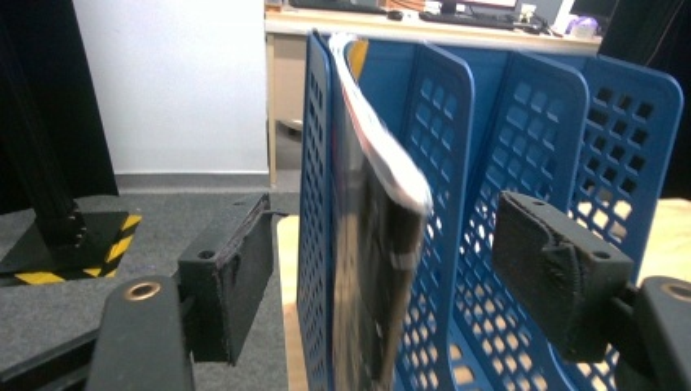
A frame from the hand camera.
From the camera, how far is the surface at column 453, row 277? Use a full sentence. The range from the camera to the surface at column 453, row 277 is 8.8 inches.
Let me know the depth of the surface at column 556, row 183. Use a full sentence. From where the picture was taken, the surface at column 556, row 183 is about 9.6 inches away.
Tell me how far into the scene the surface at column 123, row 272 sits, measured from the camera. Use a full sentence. The distance between the lens and the surface at column 123, row 272 is 45.1 inches.
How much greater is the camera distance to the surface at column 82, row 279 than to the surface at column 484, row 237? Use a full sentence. The front-to-back separation from the surface at column 484, row 237 back to the surface at column 82, row 279 is 30.7 inches.
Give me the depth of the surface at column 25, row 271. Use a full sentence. Looking through the camera, the surface at column 25, row 271 is about 43.6 inches away.
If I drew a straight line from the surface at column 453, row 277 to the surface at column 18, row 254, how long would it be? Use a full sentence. The actual distance between the surface at column 453, row 277 and the surface at column 18, row 254 is close to 58.4 inches.
